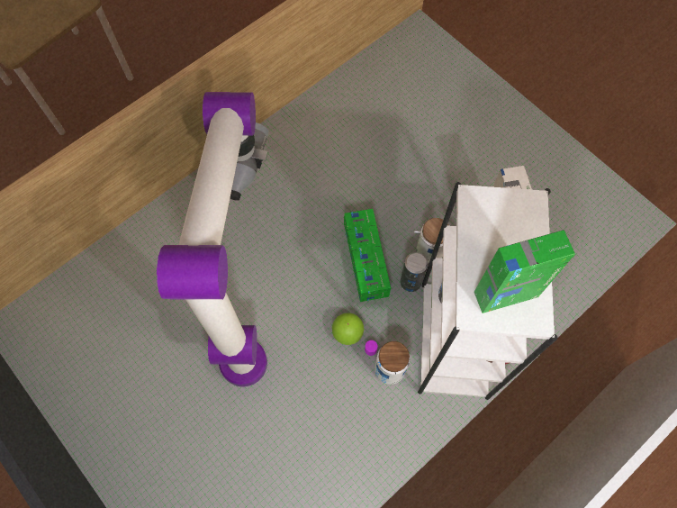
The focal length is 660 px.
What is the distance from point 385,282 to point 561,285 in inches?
17.47

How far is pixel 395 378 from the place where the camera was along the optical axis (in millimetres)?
1477

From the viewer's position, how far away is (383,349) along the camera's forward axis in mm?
1432

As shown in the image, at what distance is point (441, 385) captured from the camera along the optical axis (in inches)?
59.91

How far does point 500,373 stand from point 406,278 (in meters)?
0.322

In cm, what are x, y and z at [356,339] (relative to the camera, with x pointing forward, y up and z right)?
(152.8, -19.8, 4.3)

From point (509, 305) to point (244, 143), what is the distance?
0.642m

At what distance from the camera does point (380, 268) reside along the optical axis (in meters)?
1.577

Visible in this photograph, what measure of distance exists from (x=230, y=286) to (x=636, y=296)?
164.3cm

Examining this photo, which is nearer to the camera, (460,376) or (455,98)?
(460,376)

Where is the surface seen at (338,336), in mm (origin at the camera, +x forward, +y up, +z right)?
(1527, -191, -1)

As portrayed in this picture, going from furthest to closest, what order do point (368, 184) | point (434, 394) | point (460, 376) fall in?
1. point (368, 184)
2. point (434, 394)
3. point (460, 376)

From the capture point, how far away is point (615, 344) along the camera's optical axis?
2424mm

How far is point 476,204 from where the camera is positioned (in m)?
1.140

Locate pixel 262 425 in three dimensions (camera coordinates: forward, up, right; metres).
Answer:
(1.500, -0.392, -0.174)

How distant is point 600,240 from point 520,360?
62.3 centimetres

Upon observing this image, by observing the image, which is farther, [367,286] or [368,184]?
[368,184]

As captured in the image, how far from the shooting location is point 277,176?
5.745 feet

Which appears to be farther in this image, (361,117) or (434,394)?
(361,117)

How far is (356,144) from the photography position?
1.790 metres

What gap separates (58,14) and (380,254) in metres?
1.685

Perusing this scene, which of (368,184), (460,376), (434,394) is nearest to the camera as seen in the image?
(460,376)

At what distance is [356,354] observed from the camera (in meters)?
1.564
